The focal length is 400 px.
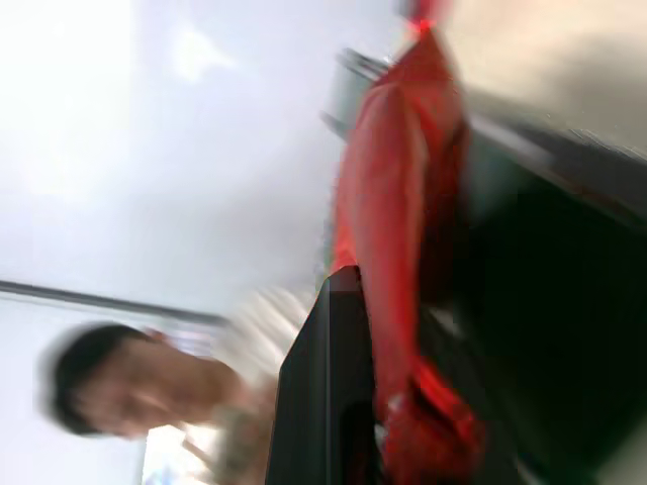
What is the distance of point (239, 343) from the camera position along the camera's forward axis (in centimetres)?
81.2

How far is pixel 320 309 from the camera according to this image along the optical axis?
0.071 m

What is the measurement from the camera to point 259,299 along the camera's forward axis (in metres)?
0.850

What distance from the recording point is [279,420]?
0.208 feet

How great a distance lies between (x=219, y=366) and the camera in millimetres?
761

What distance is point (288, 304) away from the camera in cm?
82.9
